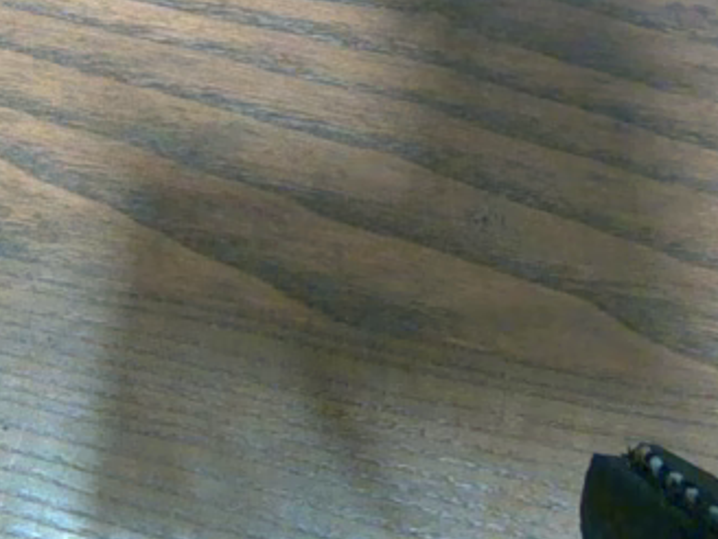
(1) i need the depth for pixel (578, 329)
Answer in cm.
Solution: 15.1
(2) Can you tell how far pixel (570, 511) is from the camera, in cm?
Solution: 14.7
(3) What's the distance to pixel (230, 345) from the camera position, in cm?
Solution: 14.8
